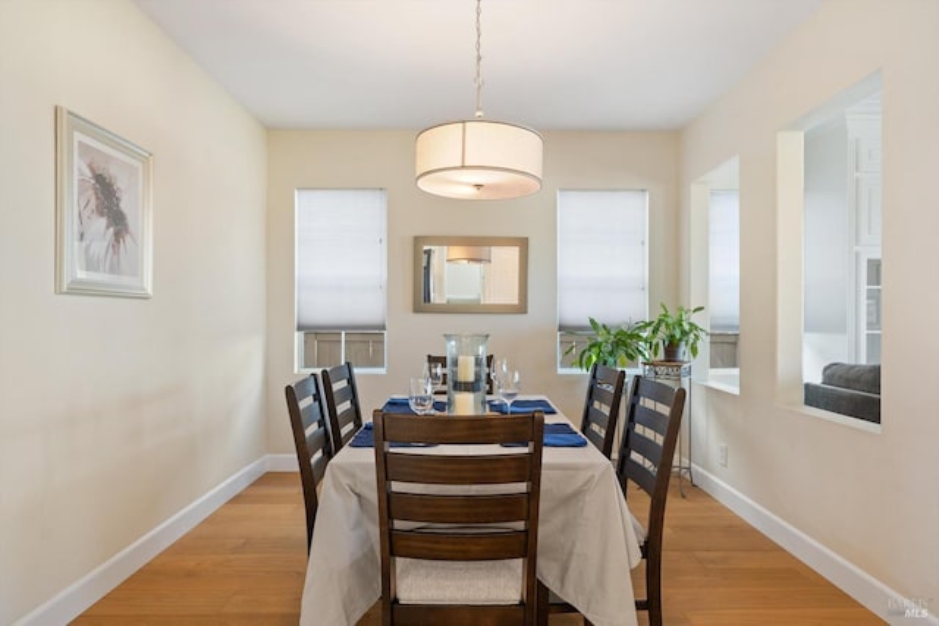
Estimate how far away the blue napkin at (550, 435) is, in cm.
212.7
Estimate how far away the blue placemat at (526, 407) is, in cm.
273.5
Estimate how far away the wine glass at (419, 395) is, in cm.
227.9
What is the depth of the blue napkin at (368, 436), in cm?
211.9
